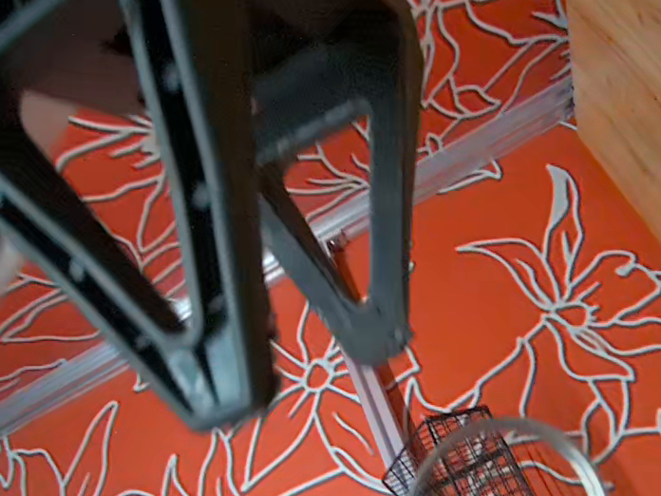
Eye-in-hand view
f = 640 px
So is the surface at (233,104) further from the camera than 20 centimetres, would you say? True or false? false
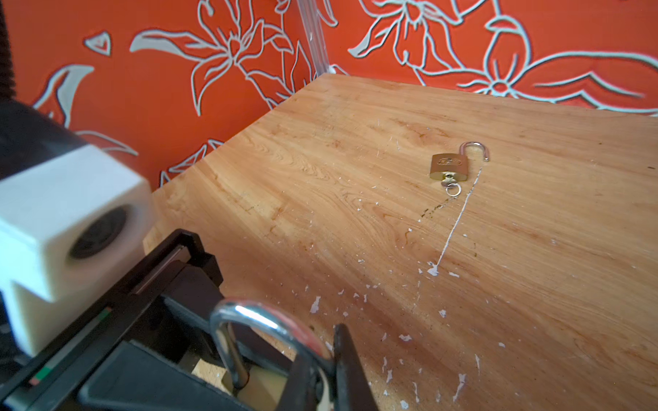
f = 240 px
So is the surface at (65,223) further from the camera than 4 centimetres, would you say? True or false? true
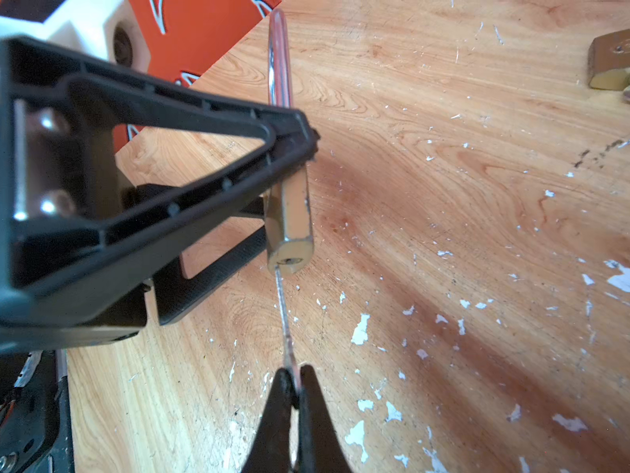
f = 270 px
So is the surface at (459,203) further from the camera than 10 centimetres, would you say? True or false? true
